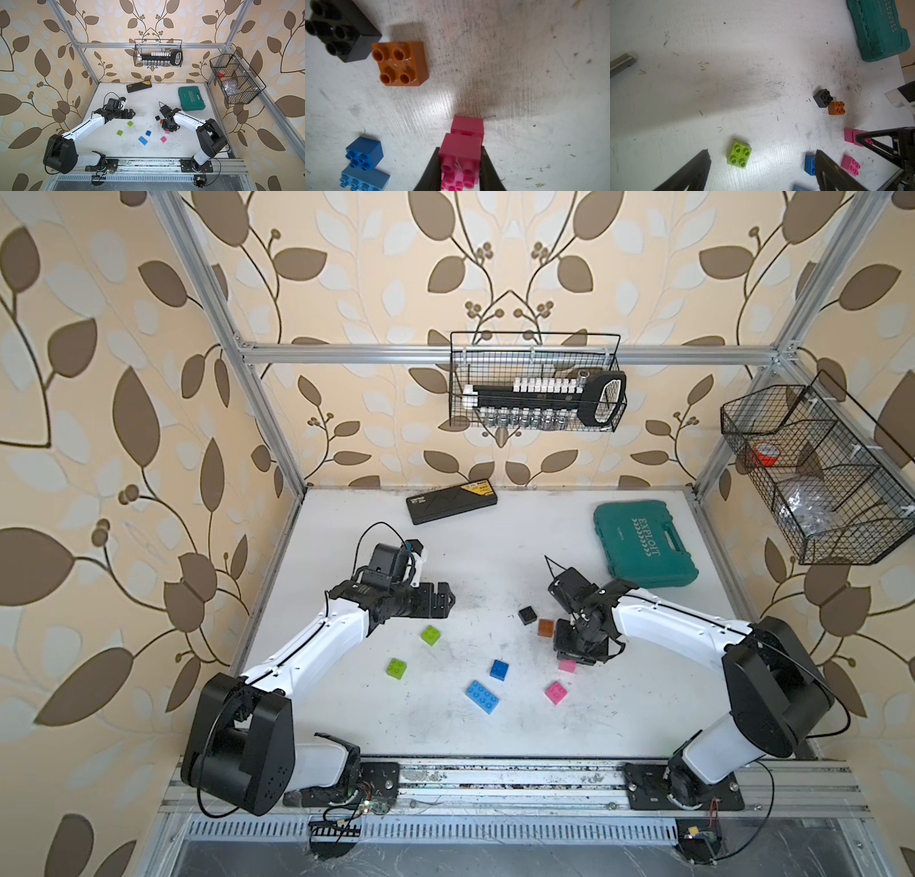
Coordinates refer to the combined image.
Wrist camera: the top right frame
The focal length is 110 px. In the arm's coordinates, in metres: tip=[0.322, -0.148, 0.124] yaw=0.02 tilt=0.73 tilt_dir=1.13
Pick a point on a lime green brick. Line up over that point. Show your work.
Lime green brick: pixel (739, 154)
Spot straight below the gripper: (739, 134)
Offset right in the picture ≈ -0.004 m
Offset up in the picture ≈ -0.027 m
Picture right, in the arm's axes = (cos(yaw), sin(yaw)) = (cos(0.02), sin(0.02)) = (1.000, 0.020)
Picture up, in the arm's axes = (-sin(yaw), cos(yaw)) = (-0.020, 1.000)
Move = offset right × picture right + offset up × picture up = -0.004 × (1.000, 0.020) + (-0.027) × (-0.020, 1.000) = (-0.003, -0.027) m
Goal = tip + move = (0.322, -0.148) + (-0.003, -0.027) = (0.319, -0.175) m
Length of the move = √((-0.003)² + (-0.027)²) = 0.027 m
Lined up before moving (within 0.02 m)? 0.027 ≥ 0.02, so no
